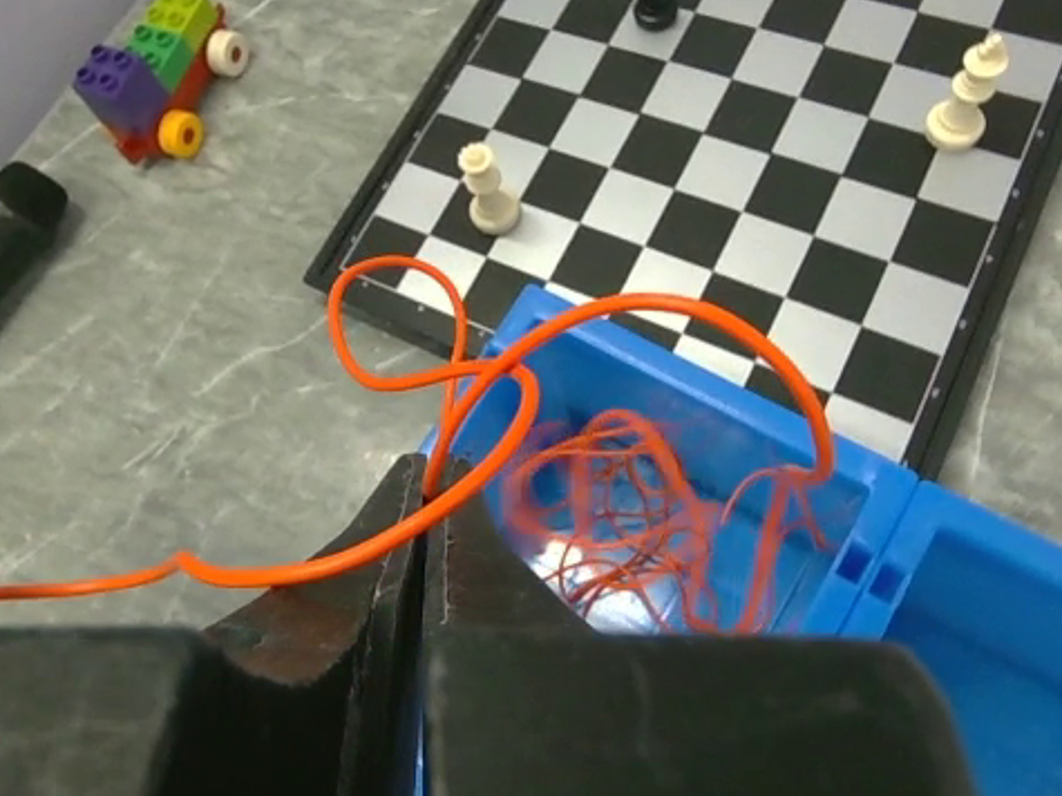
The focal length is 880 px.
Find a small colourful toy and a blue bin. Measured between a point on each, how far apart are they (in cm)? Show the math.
Small colourful toy: at (144, 88), depth ≈ 51.0 cm
Blue bin: at (1042, 647), depth ≈ 31.1 cm
Gap in the image plane ≈ 47.4 cm
Depth gap = 51.0 - 31.1 = 19.9 cm
Straight-line distance = sqrt(gap in the image plane^2 + depth gap^2) = sqrt(47.4^2 + 19.9^2) = 51.4 cm
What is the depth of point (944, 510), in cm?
27.6
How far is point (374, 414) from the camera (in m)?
0.455
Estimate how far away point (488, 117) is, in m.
0.484
